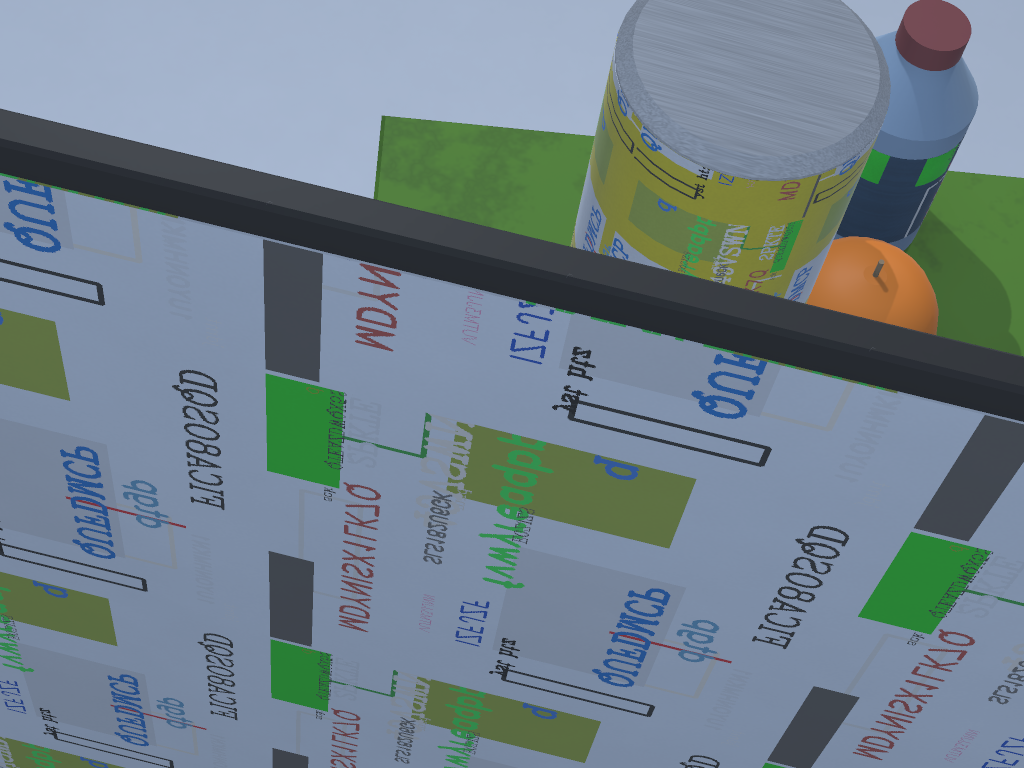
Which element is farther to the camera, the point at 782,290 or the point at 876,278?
the point at 876,278

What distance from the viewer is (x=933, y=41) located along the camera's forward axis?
80.1 centimetres

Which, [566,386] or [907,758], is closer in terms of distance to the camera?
[566,386]

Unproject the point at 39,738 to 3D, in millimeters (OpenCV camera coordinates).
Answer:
(-150, 112, 590)

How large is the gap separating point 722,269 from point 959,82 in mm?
357

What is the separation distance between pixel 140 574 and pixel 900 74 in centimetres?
47.4

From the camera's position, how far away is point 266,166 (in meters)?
2.026

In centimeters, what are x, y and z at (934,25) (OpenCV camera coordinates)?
(18.2, -15.5, 80.6)

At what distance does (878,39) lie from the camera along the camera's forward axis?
0.837 metres

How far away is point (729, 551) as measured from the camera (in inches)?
15.37

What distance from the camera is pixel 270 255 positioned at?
336 mm

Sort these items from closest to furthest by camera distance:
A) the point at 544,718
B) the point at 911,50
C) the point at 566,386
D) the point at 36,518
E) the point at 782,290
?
1. the point at 566,386
2. the point at 36,518
3. the point at 544,718
4. the point at 782,290
5. the point at 911,50

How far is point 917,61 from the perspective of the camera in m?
0.807

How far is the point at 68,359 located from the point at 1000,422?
0.186m

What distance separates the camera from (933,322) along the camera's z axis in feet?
2.709

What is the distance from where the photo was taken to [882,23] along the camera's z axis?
2.231 metres

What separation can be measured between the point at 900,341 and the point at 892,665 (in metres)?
0.119

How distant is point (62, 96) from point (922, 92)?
1.416 m

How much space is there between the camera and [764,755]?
0.476m

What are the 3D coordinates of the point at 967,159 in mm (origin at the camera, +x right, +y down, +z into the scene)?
(521, -257, 2134)

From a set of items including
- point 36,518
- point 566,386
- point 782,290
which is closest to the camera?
point 566,386

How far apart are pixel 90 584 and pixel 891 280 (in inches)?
17.51
